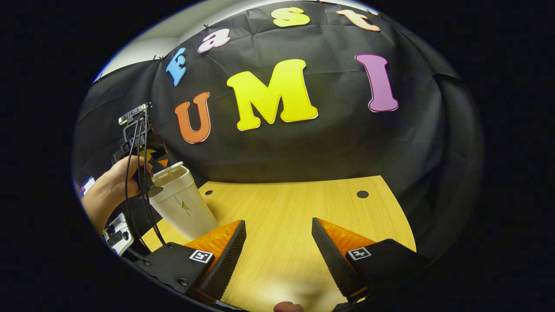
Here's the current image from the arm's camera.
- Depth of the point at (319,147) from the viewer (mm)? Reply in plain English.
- From the viewpoint of this photo, the point at (319,147) is 549 mm away.
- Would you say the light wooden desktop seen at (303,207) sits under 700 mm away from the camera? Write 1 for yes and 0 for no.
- 1
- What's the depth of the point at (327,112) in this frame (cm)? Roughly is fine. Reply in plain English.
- The range from the camera to the point at (327,112) is 47 cm.
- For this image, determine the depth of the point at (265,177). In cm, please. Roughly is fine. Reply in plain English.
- The point at (265,177) has a depth from the camera of 71 cm.
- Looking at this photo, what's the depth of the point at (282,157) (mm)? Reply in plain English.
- The distance between the lens and the point at (282,157) is 614 mm.
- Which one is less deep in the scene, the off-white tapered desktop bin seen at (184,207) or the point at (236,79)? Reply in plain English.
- Of the point at (236,79) and the off-white tapered desktop bin seen at (184,207), the one nearer the lens is the off-white tapered desktop bin seen at (184,207).
